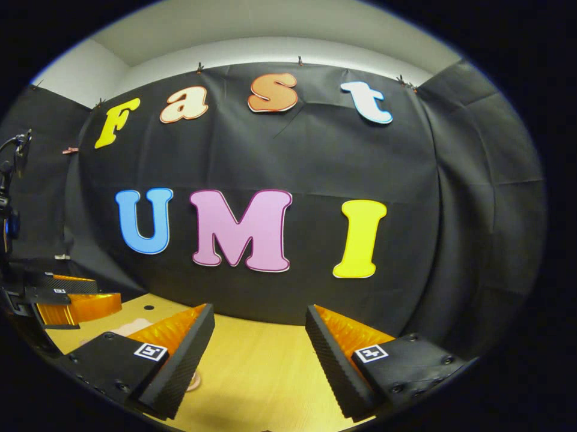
Query: i need the depth for the spot at pixel (286,299)
A rough figure will do.
Result: 648 millimetres
Query: How long would a straight line from the spot at pixel (121,210) to the spot at pixel (345,108) be? A rough figure will do.
Result: 1067 millimetres
Query: From the camera, how far is the spot at pixel (146,93)? A rough figure will do.
Result: 586 millimetres
Query: How much distance lies between the spot at pixel (146,93) and the spot at pixel (323,246), point to point? A rough figure will do.
Result: 1199 millimetres
Query: Could you estimate how far the spot at pixel (333,239) is from the camera? A rough figure will do.
Result: 616 millimetres
Query: depth of the spot at pixel (323,246)
A rough figure will do.
Result: 619 millimetres
Query: depth of the spot at pixel (121,210)
A rough figure will do.
Result: 618 millimetres
